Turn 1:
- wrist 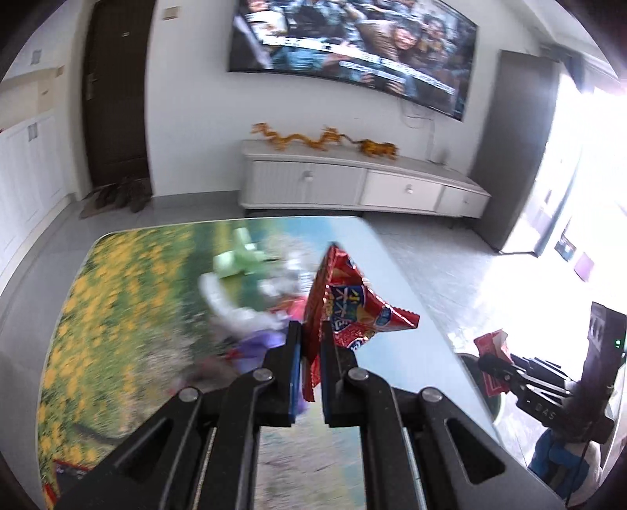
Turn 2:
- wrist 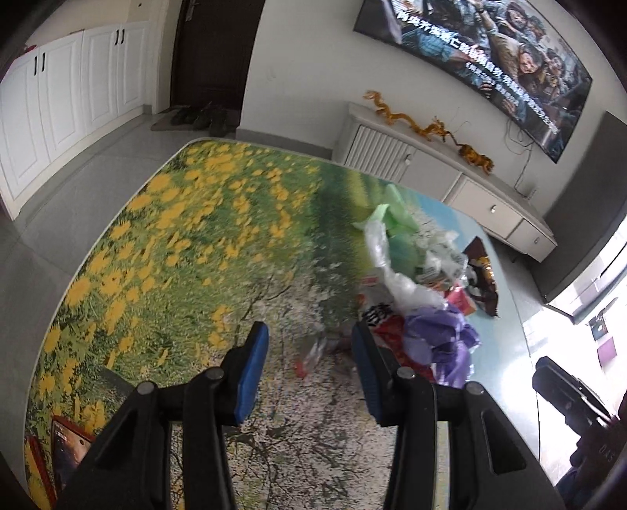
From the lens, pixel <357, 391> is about seven inches away.
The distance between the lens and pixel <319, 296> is eight inches.
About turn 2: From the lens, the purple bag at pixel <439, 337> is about six inches away.
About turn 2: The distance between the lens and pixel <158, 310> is seven inches.
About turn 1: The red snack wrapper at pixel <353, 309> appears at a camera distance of five inches.
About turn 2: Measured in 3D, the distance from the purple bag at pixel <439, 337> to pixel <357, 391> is three inches.
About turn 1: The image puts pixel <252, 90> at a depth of thirty-nine inches.
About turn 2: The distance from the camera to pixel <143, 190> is ten inches.
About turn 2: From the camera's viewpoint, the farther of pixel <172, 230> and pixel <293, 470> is pixel <172, 230>.
